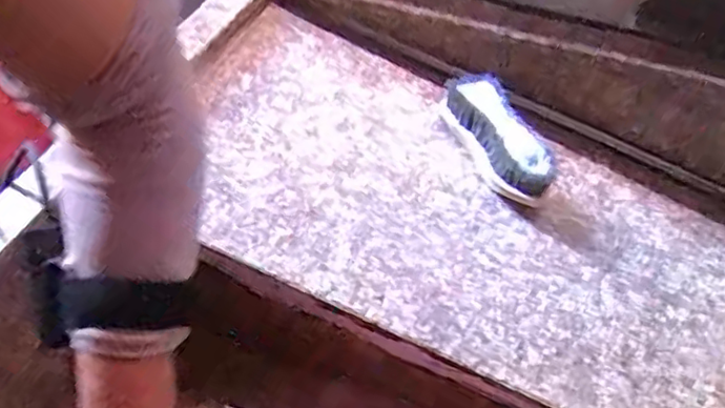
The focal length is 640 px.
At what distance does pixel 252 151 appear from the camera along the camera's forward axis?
1.884 ft

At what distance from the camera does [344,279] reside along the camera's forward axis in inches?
20.05

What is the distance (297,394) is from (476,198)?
244 millimetres

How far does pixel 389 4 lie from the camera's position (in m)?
0.646

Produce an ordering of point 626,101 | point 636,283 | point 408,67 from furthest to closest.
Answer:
1. point 408,67
2. point 626,101
3. point 636,283

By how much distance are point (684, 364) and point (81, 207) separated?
45.9 centimetres

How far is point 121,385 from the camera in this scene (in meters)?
0.339

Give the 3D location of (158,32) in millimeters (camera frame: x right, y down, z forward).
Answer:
(-91, -76, 311)

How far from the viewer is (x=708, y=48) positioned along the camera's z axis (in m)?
0.633

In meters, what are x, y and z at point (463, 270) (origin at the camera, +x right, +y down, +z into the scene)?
(0.085, 0.056, 0.528)

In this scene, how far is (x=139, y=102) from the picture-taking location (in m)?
0.321

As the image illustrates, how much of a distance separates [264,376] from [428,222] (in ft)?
0.690

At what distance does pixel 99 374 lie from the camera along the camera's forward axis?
1.110ft

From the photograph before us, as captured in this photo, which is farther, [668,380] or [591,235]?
[591,235]

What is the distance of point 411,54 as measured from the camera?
2.213 ft

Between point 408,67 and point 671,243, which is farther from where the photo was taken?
point 408,67

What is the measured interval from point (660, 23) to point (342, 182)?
1.163 ft

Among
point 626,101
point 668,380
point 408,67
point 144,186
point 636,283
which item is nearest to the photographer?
point 144,186

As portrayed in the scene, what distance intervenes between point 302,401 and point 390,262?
0.168 metres

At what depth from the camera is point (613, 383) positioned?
1.589ft

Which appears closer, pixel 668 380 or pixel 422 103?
pixel 668 380

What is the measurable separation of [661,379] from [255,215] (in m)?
0.356

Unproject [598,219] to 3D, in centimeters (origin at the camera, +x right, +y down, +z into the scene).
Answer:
(22.1, 1.4, 58.6)
